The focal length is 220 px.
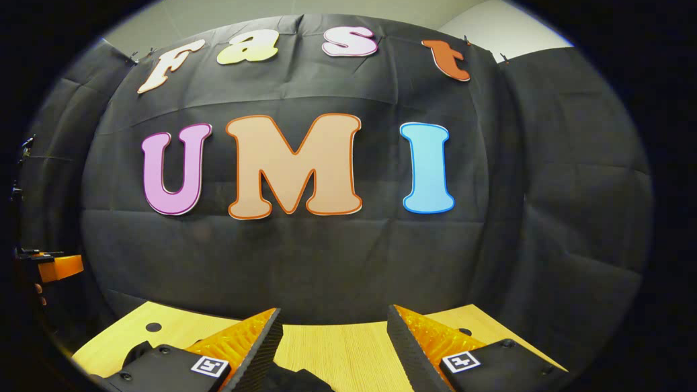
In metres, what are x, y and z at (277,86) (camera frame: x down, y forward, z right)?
(-0.373, 0.550, -0.191)

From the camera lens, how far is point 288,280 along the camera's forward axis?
525 millimetres

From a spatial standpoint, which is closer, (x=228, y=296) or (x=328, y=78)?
(x=228, y=296)

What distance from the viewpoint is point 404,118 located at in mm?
601

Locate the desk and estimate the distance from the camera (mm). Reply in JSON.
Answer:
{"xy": [347, 360], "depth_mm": 343}

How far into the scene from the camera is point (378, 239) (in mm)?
570

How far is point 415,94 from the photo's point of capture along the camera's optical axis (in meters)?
0.61

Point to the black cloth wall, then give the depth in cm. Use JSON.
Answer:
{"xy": [307, 260], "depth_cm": 53.7}

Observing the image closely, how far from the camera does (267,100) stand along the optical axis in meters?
0.54

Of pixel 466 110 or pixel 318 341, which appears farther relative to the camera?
pixel 466 110

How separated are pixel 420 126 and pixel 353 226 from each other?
385 mm

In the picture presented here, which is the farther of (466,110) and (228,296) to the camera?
(466,110)

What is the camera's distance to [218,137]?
1.679 feet

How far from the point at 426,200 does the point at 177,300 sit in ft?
2.74

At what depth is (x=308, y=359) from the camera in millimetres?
338

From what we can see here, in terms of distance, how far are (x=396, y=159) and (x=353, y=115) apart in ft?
0.57

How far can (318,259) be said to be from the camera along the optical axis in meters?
0.54

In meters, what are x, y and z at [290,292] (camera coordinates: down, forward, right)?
(0.289, 0.524, -0.153)

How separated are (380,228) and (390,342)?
33.3 centimetres
